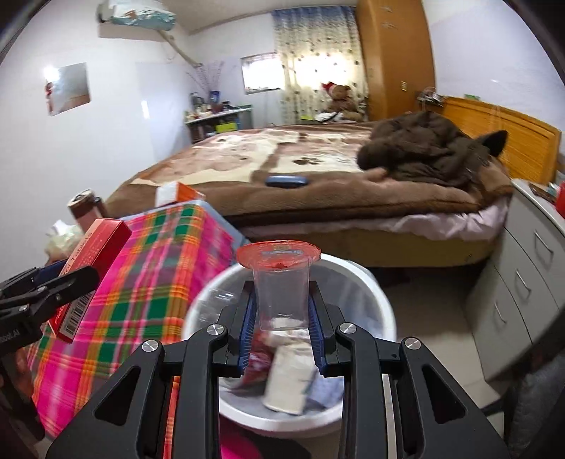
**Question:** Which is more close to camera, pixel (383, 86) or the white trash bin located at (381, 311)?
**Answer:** The white trash bin located at (381, 311) is nearer.

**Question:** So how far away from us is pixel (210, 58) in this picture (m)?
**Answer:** Estimated at 2.01 m.

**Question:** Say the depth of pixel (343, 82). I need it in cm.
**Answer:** 195 cm, roughly.

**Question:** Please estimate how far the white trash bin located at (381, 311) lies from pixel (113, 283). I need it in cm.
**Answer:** About 41 cm.

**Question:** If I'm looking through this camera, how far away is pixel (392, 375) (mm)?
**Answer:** Roughly 62 mm from the viewpoint.

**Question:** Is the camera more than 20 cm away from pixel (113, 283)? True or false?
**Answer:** True.

